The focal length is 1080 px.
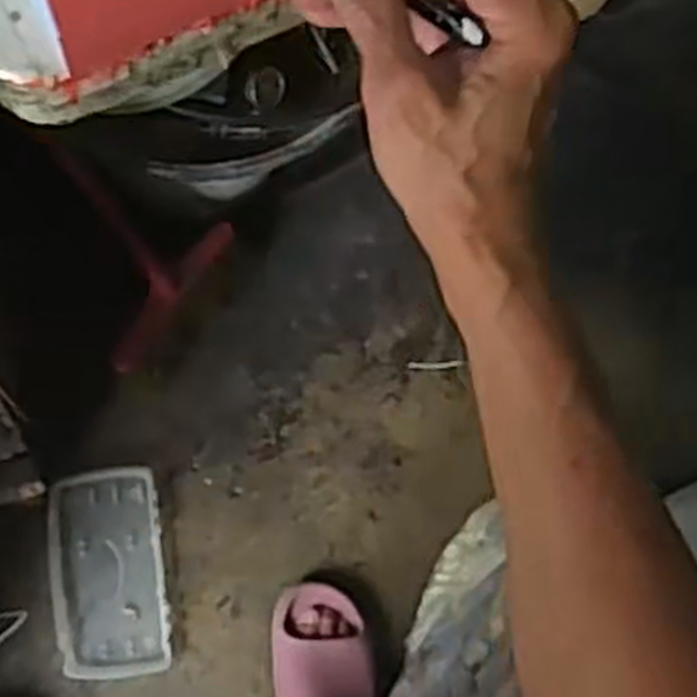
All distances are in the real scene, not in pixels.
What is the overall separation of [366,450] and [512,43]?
3.620 ft

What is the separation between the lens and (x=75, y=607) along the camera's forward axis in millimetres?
1362

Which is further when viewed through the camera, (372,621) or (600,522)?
(372,621)

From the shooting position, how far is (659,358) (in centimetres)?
151.0

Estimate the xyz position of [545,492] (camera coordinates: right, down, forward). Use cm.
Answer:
(6.8, 5.0, 40.5)

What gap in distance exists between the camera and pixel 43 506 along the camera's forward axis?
135.9 centimetres

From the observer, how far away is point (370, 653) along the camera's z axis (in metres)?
1.42

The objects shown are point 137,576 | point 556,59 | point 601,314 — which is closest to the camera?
point 556,59

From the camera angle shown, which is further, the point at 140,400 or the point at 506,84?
the point at 140,400

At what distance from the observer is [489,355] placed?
41.1 cm

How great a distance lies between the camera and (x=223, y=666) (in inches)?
54.26

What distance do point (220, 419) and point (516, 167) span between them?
3.534ft

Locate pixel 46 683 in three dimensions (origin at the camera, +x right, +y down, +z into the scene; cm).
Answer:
(-37.8, 41.5, 134.4)

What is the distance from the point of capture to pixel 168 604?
137.7cm

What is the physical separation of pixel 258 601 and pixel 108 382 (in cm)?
33.7

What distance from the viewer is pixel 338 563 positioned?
143.3 cm

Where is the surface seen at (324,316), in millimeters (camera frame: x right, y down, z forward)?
(-35, -46, 1481)

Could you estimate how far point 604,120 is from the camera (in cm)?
156.7

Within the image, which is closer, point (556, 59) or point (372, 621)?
point (556, 59)

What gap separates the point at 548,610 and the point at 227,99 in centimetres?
75.7

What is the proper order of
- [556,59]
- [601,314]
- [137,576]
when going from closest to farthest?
[556,59] → [137,576] → [601,314]

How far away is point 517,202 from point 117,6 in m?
0.25

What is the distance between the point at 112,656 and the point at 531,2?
117.2 centimetres
